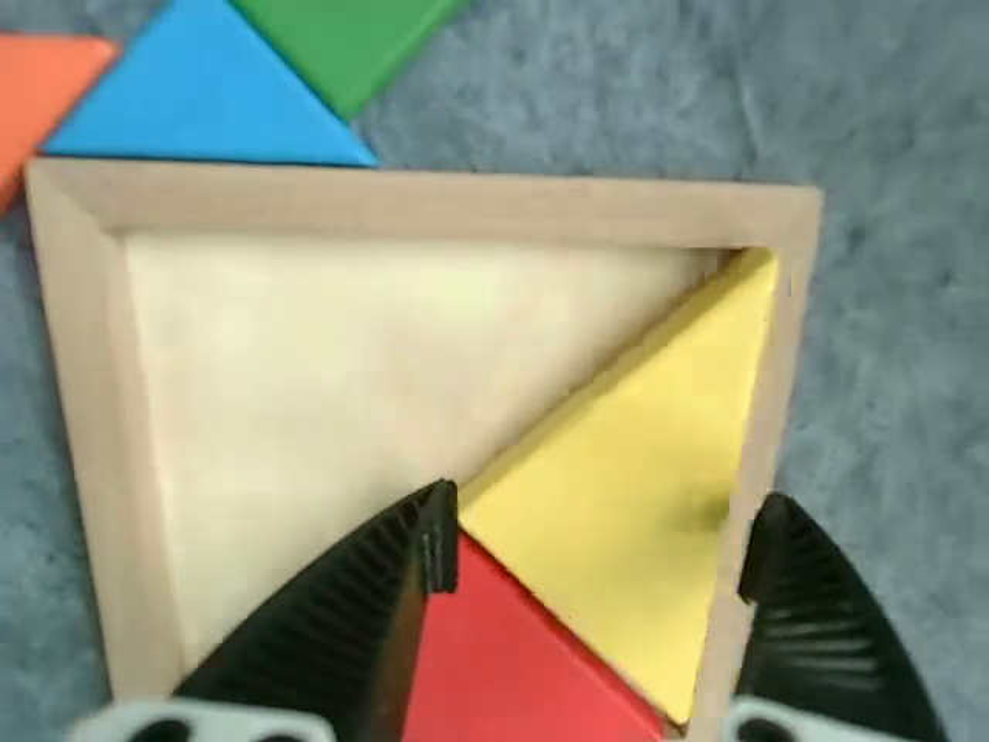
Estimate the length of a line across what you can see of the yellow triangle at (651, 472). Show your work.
Actual span ≈ 4.1 cm
Endpoints: (516, 445), (735, 490)
Span in pixels = √((735 - 516)² + (490 - 445)²) = 224 px
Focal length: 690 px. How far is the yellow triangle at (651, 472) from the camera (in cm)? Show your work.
Distance = focal length × actual span / span in pixels = 690 × 4.1 / 224 = 12.6 cm
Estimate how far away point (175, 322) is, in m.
0.115
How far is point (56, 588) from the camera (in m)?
0.130
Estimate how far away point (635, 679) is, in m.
0.137
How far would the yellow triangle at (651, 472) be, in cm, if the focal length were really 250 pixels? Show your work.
Distance = focal length × actual span / span in pixels = 250 × 4.1 / 224 = 4.6 cm
